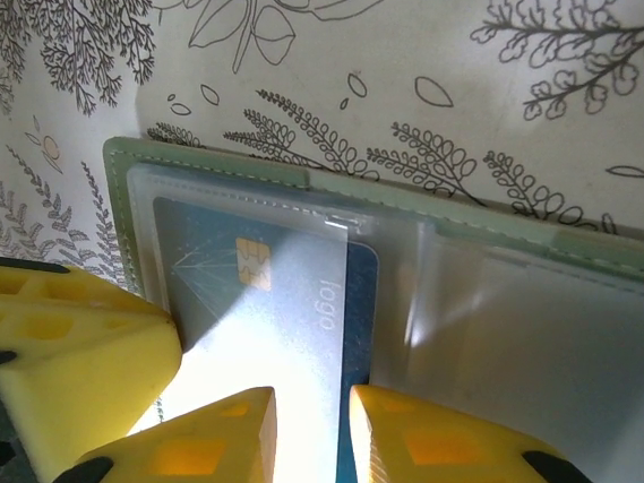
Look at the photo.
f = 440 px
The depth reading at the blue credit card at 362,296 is 79 mm.
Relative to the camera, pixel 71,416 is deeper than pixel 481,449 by 21 mm.
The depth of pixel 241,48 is 84 mm.
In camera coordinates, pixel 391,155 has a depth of 77 mm.
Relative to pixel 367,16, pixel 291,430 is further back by 36 mm.
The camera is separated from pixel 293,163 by 88 mm.
